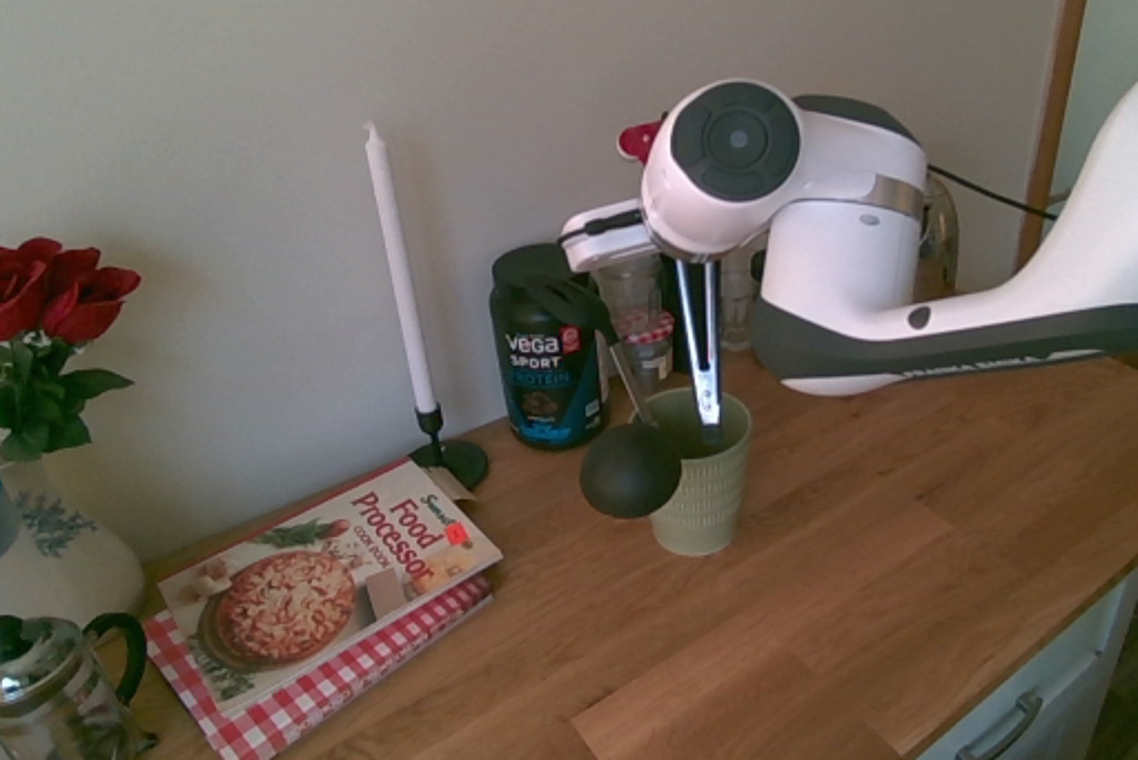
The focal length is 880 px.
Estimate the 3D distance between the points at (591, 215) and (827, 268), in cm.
20.5
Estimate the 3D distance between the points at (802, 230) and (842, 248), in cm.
2.8
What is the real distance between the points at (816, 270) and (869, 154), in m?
0.08
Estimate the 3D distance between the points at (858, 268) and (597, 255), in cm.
21.6
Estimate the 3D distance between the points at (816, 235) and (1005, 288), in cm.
11.9
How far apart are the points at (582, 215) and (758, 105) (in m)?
0.20
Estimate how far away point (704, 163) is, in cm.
48.8
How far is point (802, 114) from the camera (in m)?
0.54
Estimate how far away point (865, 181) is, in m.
0.53
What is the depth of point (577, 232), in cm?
63.6
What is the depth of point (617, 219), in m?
0.64
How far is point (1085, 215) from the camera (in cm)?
42.2
